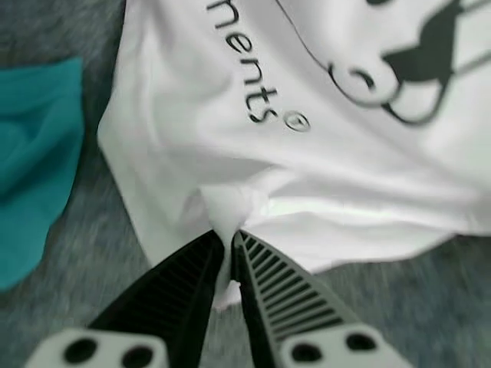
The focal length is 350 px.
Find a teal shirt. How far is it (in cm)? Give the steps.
Location: (41, 116)
Opposite edges: (41, 66), (41, 256)
Span in pixels = 256 - 66 = 190 px
Actual span ≈ 9.5 cm
Depth = focal length · actual span / span in pixels = 350 · 9.5 / 190 = 17.5 cm
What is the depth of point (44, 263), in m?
0.177
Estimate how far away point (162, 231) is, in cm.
16.0
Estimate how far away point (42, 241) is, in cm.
17.6
